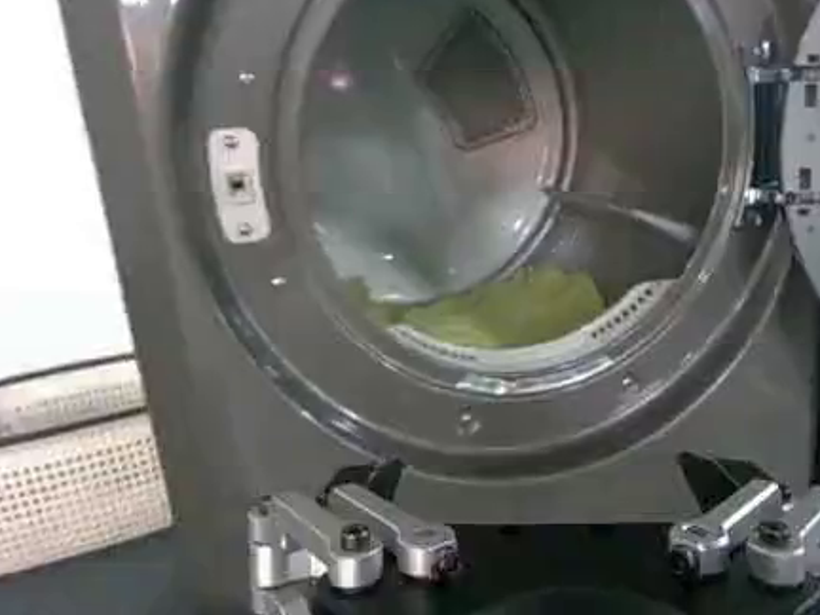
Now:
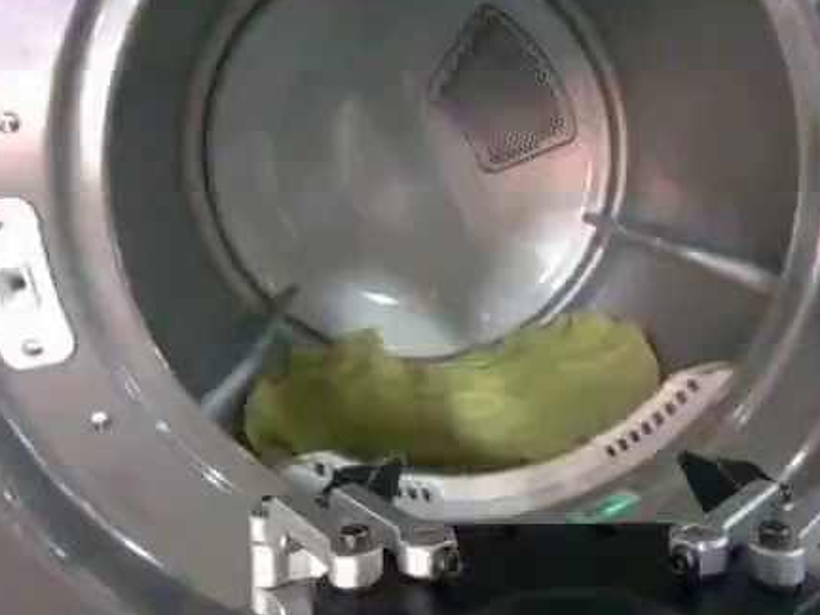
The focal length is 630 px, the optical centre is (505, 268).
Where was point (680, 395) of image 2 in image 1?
[637, 302]
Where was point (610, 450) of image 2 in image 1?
[590, 338]
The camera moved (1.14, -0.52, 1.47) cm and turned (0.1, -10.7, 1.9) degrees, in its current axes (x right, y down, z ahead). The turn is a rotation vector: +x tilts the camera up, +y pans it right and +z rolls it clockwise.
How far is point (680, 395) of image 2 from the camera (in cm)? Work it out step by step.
Match in image 1: (637, 302)
Lens distortion: small
Corrected for the turn = (637, 302) rotated by (-0.1, 10.7, -1.9) degrees = (768, 298)
Parallax in y = 298 − 395 = -97 px
Pixels from centre = 298 − 268 = 30 px
Depth = (focal length × move down − pixels from centre × move ahead) ÷ parallax = (630 × (-0.52) − 30 × 1.47) ÷ (-97) = (-327.6 − 44.1) ÷ (-97) = -371.7 ÷ (-97) = 3.8 cm
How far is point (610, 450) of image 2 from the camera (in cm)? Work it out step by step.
Match in image 1: (590, 338)
Lens distortion: small
Corrected for the turn = (590, 338) rotated by (-0.1, 10.7, -1.9) degrees = (717, 337)
Parallax in y = 337 − 450 = -113 px
Pixels from centre = 337 − 268 = 69 px
Depth = (focal length × move down − pixels from centre × move ahead) ÷ parallax = (630 × (-0.52) − 69 × 1.47) ÷ (-113) = (-327.6 − 101.43) ÷ (-113) = -429.03 ÷ (-113) = 3.8 cm
